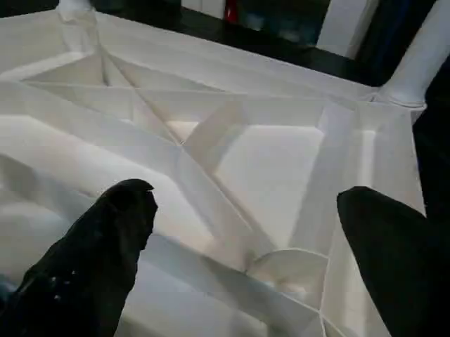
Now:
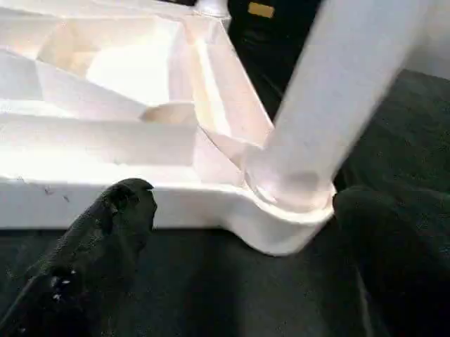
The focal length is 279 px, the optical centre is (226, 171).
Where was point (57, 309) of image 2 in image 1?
on the gripper
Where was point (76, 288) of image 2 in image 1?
on the gripper
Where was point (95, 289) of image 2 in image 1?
on the gripper
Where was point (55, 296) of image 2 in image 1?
on the gripper
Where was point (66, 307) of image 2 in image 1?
on the gripper
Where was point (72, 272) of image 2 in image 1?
on the gripper
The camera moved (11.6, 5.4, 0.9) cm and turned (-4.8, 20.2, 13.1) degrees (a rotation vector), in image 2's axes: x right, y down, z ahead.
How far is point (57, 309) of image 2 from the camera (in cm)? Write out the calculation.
In image 1: it moves with the camera, so can't triangulate
Depth by eye ≈ 5.5 cm
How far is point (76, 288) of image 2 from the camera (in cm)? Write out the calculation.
In image 1: it moves with the camera, so can't triangulate
Depth by eye ≈ 5.9 cm
